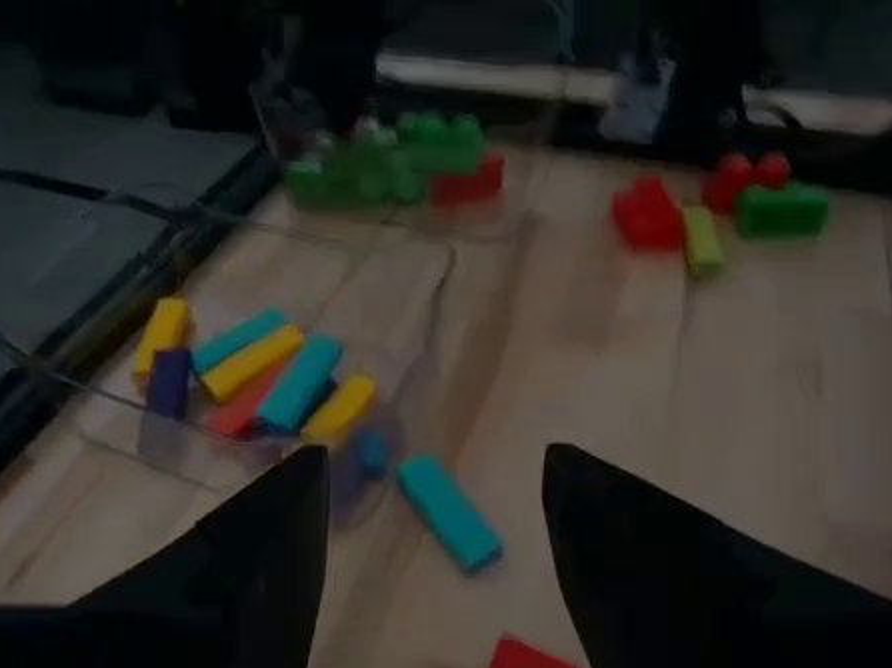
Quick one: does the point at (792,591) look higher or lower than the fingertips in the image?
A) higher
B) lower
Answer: B) lower
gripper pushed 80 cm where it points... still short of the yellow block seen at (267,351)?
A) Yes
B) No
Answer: B) No
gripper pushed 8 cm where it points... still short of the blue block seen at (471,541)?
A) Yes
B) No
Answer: A) Yes
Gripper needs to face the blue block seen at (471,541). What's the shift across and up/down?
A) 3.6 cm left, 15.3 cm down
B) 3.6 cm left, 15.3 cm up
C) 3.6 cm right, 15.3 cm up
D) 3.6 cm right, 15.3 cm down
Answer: D) 3.6 cm right, 15.3 cm down
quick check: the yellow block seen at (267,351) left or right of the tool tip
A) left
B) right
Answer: A) left
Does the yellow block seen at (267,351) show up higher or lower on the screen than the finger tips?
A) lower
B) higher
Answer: B) higher
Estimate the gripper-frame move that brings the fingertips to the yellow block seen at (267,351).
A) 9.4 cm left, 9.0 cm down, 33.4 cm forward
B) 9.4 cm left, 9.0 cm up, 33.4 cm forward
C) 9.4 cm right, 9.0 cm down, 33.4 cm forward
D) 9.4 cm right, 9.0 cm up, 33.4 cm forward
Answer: A) 9.4 cm left, 9.0 cm down, 33.4 cm forward
